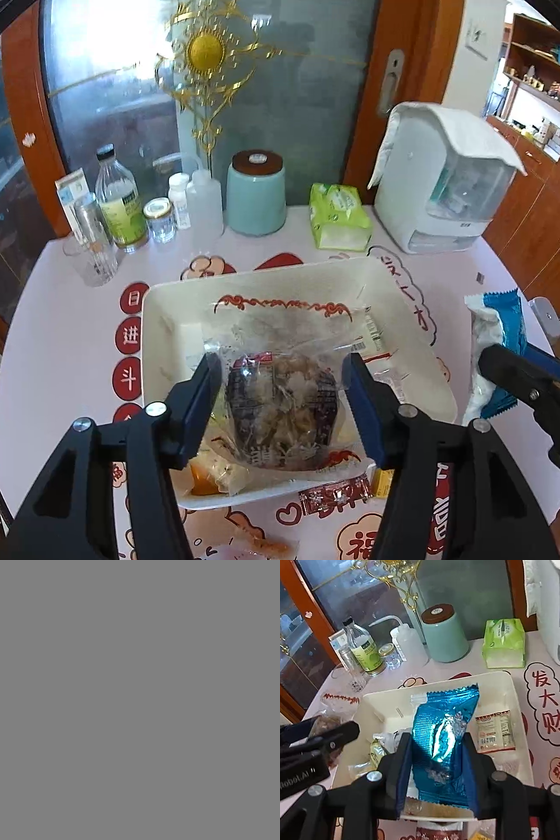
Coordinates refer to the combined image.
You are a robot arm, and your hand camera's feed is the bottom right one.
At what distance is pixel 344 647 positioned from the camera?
59.5 centimetres

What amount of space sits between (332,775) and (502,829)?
46.6 cm

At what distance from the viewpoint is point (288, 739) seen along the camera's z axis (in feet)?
0.58

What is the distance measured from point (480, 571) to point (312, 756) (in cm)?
55.1

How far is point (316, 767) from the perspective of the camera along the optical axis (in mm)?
112

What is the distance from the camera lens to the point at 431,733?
11.4 cm

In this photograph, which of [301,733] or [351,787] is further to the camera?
[301,733]

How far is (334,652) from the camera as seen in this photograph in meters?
0.71

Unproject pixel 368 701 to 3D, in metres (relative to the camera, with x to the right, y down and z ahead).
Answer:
(-0.115, 0.005, 0.438)

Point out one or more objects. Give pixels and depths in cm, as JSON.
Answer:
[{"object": "white labelled packet", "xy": [495, 729], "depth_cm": 34.2}, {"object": "shiny blue foil snack packet", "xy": [444, 722], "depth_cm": 11.2}]

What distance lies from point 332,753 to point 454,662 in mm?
443

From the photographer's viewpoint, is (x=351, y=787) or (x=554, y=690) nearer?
(x=351, y=787)

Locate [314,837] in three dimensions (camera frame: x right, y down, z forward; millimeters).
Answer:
(-36, 46, 48)

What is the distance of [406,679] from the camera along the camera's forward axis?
1.832 feet

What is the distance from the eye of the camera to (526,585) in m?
0.36

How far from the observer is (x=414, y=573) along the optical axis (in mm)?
465

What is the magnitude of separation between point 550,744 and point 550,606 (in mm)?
269

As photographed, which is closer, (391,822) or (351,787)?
(351,787)
